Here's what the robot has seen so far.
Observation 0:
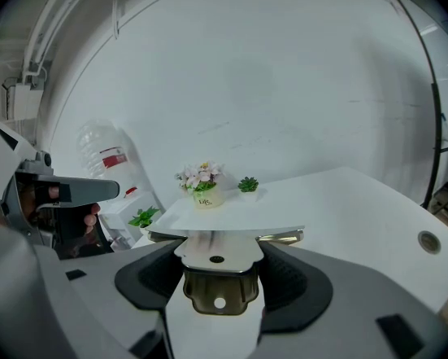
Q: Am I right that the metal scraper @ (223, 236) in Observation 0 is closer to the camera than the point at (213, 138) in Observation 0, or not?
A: Yes
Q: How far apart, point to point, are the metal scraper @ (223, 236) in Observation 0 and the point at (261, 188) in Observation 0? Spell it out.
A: Forty-four centimetres
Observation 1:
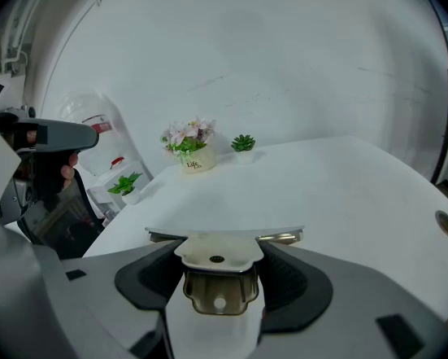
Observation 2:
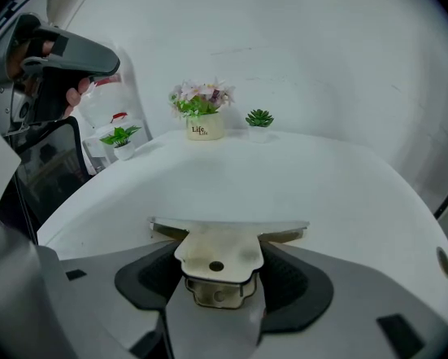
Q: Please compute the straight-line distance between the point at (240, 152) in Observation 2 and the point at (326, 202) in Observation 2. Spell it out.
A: Twenty centimetres
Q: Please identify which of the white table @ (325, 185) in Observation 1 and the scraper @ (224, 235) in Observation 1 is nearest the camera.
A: The scraper
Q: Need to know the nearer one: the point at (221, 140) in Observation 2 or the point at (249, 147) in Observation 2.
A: The point at (249, 147) in Observation 2
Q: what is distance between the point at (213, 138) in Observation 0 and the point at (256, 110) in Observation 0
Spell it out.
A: Twenty-four centimetres
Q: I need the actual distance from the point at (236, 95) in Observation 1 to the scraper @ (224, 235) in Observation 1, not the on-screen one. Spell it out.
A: Fifty-two centimetres
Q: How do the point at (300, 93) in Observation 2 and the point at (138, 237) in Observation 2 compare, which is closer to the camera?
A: The point at (138, 237) in Observation 2
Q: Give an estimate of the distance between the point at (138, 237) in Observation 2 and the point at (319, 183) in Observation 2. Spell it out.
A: Twenty-eight centimetres
